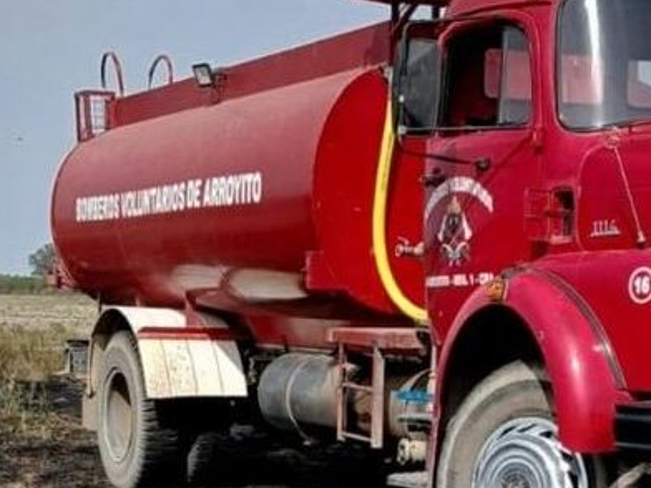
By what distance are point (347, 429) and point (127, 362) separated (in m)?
2.68

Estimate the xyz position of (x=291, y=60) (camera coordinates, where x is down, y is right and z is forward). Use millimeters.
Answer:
(-1106, -201, 9807)

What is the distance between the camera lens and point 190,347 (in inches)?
412

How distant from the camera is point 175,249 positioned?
34.5 feet

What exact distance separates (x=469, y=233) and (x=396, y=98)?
82 cm

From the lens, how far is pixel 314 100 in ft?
28.9

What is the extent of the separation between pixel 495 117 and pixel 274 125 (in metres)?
2.11

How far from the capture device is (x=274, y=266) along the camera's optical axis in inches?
360

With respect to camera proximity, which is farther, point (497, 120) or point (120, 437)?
point (120, 437)

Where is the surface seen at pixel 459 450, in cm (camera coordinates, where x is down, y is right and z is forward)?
(91, 59, 694)

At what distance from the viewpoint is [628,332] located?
611 cm

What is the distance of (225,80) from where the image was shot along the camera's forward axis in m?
10.7

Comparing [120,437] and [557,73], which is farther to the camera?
[120,437]

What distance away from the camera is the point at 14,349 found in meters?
19.9

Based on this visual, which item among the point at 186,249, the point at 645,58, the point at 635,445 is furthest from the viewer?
the point at 186,249

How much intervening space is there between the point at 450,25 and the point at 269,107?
195 centimetres

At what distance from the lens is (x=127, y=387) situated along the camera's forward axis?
10979 millimetres

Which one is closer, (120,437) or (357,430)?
(357,430)

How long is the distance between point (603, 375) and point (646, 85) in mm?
1411

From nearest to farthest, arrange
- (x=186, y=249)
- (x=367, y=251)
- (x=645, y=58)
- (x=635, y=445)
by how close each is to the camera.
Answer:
(x=635, y=445), (x=645, y=58), (x=367, y=251), (x=186, y=249)

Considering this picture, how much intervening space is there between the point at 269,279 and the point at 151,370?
56.3 inches

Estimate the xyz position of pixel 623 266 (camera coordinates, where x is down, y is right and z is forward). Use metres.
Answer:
(0.09, 1.16, 6.18)

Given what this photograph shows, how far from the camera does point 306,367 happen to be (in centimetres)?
931
